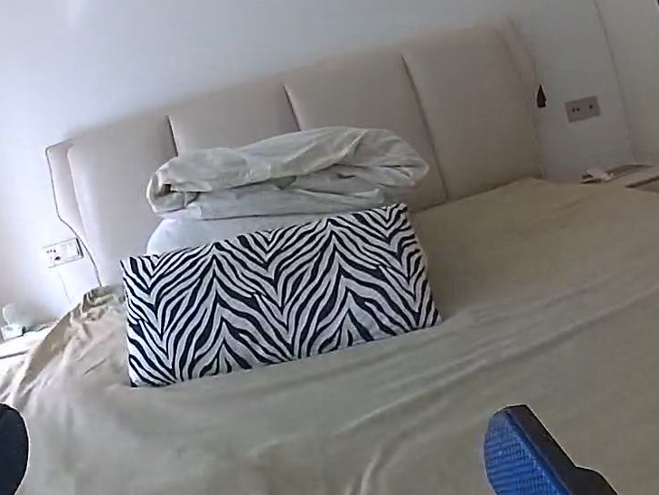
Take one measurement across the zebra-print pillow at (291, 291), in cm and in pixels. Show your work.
Actual size ≈ 63.0 cm
Endpoints: (127, 326), (424, 264)
Size in pixels = √((424 − 127)² + (326 − 264)²) = 303 px
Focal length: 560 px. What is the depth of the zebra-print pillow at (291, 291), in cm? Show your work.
Depth = focal length × actual size ÷ size in pixels = 560 × 63.0 ÷ 303 = 116.4 cm
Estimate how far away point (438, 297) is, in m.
1.123
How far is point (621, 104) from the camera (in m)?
2.087
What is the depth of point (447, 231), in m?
1.624
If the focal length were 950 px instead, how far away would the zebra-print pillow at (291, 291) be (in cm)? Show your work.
Depth = focal length × actual size ÷ size in pixels = 950 × 63.0 ÷ 303 = 197.5 cm
